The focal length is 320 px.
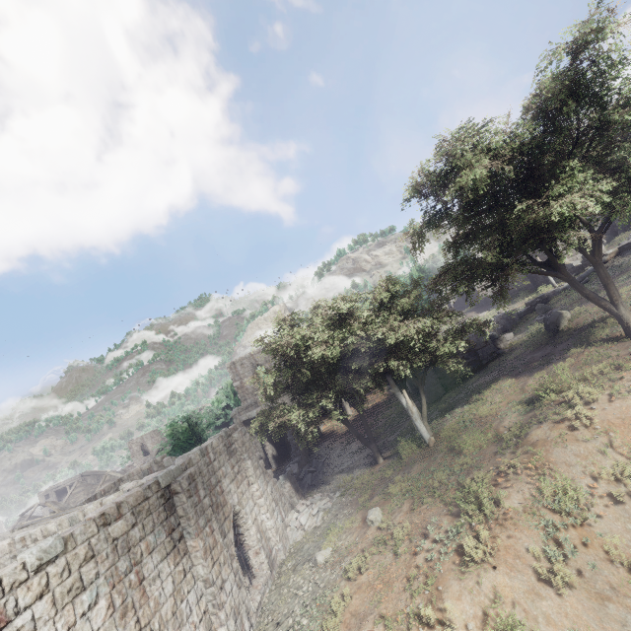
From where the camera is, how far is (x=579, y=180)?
11.3 m

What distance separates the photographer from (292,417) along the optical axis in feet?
52.5

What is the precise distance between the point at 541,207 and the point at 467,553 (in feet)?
37.3

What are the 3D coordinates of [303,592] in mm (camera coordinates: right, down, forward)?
(-431, 9676, 11039)

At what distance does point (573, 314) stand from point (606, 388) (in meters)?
11.1

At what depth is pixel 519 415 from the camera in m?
13.2

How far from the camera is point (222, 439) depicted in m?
14.6

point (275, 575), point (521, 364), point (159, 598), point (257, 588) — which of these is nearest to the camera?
point (159, 598)

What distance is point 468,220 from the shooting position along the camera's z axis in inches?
611

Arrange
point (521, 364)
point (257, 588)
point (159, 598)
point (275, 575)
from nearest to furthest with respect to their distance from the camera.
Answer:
point (159, 598)
point (257, 588)
point (275, 575)
point (521, 364)

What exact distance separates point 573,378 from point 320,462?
57.5ft

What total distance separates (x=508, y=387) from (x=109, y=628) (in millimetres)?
17077

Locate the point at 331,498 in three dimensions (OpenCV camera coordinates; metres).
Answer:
(0.92, 10.35, 17.86)

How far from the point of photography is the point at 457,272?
15484mm

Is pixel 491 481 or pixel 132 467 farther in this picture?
pixel 132 467

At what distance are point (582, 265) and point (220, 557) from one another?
3729 centimetres

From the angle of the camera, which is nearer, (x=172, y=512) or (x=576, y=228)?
(x=172, y=512)

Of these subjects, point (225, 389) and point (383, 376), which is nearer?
point (383, 376)

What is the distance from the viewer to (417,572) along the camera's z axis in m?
8.51

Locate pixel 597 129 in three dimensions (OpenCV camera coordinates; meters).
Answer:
(10.59, -6.97, 11.83)

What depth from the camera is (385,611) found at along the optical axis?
8109mm

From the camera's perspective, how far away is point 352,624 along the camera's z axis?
8.34 metres

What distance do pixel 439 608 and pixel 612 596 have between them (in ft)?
12.3
